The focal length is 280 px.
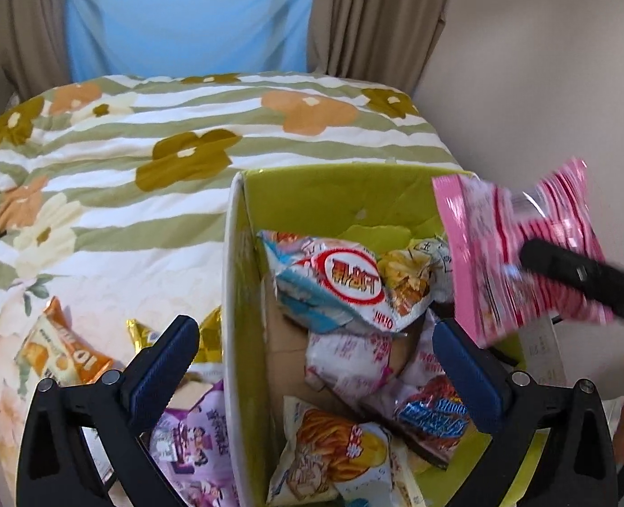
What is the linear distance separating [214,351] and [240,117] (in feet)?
2.323

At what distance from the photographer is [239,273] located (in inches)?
7.57

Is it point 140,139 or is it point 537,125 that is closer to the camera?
point 537,125

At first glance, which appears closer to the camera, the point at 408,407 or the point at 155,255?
the point at 408,407

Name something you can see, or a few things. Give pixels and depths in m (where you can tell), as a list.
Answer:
- orange packet (66,352)
- flowered quilt (160,113): 0.710 m
- red ring (336,285)
- gold wrapper (147,334): 0.219 m
- noodle-print bag (340,456): 0.151 m
- purple bag (196,442)

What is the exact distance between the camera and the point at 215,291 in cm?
30.1

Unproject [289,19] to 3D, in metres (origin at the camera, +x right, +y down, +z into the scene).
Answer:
(-0.097, -0.937, 0.824)

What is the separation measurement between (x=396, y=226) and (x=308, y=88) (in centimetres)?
83.8

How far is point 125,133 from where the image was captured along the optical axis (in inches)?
25.54

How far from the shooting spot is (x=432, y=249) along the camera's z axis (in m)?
0.258

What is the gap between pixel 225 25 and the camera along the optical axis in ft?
2.571

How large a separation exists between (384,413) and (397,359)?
5.2cm

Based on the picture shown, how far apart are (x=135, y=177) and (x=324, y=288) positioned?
2.108 feet

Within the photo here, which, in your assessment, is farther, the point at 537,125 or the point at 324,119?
the point at 324,119

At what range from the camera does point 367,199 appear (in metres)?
0.271

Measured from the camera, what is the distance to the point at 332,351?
8.79 inches

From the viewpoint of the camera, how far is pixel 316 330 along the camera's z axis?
0.757 feet

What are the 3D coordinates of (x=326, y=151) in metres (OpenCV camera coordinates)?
(0.040, -0.283, 0.734)
